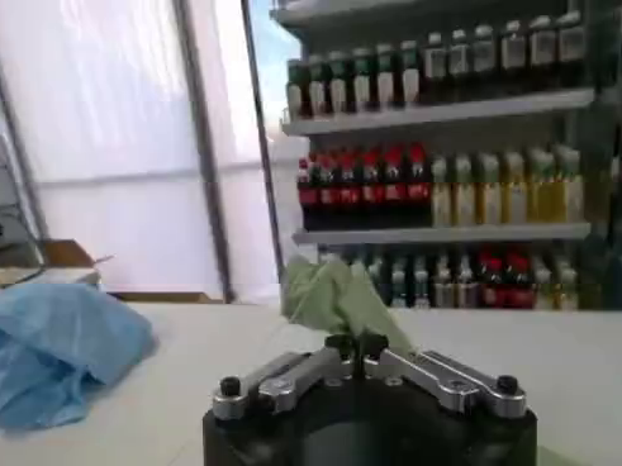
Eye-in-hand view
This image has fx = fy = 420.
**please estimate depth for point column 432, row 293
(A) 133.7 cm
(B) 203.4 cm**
A

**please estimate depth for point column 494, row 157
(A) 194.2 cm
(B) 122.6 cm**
B

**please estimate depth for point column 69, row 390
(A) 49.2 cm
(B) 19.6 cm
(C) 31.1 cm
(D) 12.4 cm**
A

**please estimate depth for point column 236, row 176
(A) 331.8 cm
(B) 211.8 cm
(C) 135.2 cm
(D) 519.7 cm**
B

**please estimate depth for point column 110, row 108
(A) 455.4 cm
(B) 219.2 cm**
B

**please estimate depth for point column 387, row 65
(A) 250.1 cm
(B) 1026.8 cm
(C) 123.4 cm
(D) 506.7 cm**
C

